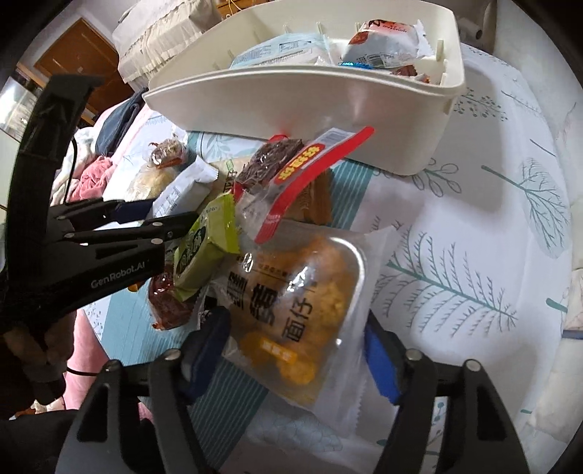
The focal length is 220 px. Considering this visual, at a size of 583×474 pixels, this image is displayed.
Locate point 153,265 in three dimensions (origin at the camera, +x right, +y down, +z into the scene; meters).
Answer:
(-0.075, 0.008, 0.102)

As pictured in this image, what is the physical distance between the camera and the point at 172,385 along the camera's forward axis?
5.6cm

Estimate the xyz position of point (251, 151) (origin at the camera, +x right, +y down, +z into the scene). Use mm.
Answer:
(-40, -95, 198)

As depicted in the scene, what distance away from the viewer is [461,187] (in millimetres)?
133

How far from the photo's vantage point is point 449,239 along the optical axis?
129 mm

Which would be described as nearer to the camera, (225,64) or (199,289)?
(199,289)

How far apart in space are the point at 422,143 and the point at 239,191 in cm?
11.8

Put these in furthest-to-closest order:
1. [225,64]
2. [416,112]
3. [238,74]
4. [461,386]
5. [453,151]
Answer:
[225,64] → [453,151] → [238,74] → [416,112] → [461,386]

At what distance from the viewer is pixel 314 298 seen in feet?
0.33

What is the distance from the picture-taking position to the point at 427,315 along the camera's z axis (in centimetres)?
12.3

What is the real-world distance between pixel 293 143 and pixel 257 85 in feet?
0.16

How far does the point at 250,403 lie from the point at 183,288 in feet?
0.33

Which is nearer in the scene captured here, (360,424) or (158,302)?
(360,424)

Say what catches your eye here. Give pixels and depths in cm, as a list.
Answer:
- green pastry sachet (206, 248): 12.1 cm
- cream plastic storage bin (328, 120): 12.8 cm

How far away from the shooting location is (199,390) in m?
0.07

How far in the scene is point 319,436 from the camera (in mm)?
119

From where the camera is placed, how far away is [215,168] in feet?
0.59

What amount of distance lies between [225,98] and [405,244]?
176mm
